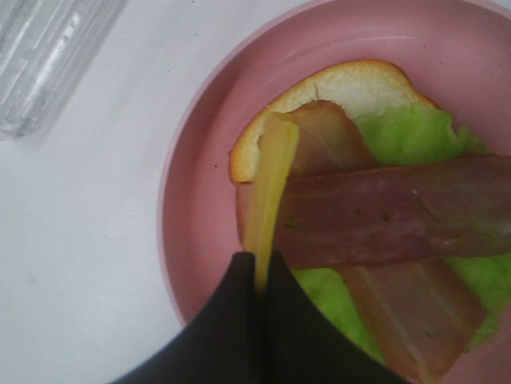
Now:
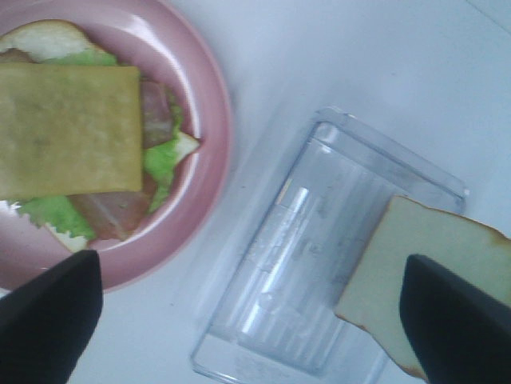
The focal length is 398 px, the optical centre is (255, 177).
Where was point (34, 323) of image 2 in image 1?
on the gripper
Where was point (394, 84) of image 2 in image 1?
out of view
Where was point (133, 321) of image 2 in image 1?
out of view
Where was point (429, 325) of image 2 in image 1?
on the gripper
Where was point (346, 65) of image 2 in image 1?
out of view
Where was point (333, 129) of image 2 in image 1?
out of view
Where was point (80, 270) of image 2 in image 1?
on the gripper
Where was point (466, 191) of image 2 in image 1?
out of view
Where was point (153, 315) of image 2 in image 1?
out of view
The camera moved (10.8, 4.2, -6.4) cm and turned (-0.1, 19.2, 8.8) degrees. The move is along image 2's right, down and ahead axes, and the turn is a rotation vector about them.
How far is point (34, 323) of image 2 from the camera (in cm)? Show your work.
In image 1: it moves with the camera, so can't triangulate
Depth ≈ 8.5 cm
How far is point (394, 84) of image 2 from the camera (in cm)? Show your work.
In image 1: out of view, so can't triangulate
Depth ≈ 32.3 cm
